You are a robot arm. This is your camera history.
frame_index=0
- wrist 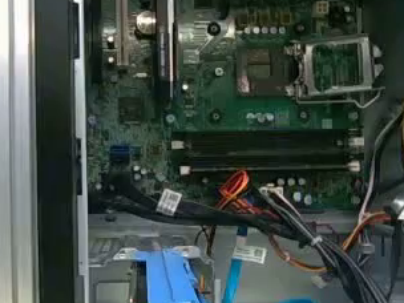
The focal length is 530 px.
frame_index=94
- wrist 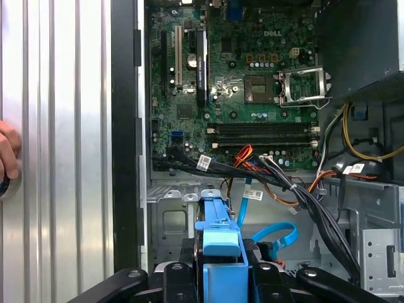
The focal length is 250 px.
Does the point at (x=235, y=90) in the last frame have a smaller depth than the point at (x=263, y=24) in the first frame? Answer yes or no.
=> yes
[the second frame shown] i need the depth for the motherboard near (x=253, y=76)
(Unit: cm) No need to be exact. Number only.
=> 37
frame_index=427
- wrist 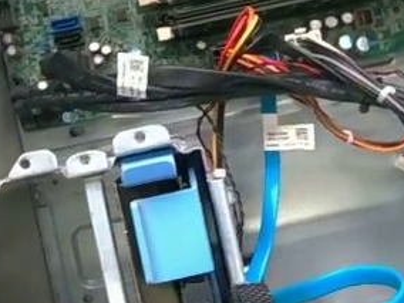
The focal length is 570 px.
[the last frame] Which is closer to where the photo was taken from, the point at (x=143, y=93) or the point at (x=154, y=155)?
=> point at (x=154, y=155)
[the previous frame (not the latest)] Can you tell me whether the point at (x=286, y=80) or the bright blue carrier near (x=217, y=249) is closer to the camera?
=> bright blue carrier near (x=217, y=249)
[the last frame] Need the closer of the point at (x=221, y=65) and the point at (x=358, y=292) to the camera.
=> point at (x=221, y=65)
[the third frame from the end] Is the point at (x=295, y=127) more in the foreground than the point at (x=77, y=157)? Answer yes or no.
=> no
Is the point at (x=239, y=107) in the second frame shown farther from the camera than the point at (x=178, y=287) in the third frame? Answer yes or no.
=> yes
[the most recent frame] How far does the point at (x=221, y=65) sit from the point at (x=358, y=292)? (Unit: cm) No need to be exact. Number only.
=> 17
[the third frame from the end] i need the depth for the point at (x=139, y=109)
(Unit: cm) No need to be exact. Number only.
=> 44
